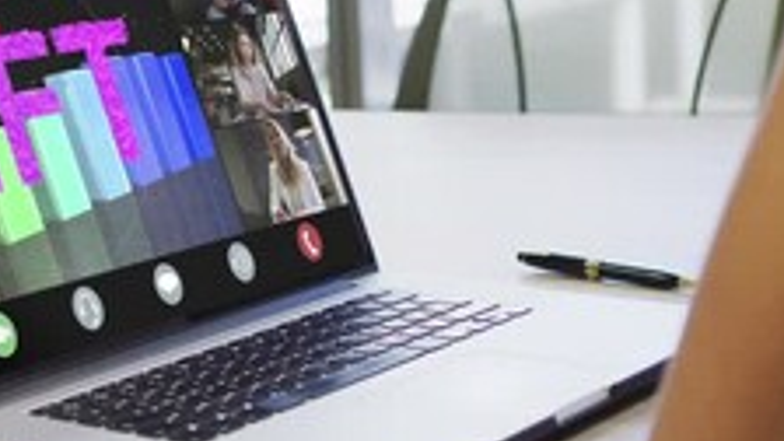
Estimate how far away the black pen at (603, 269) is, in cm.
121.9
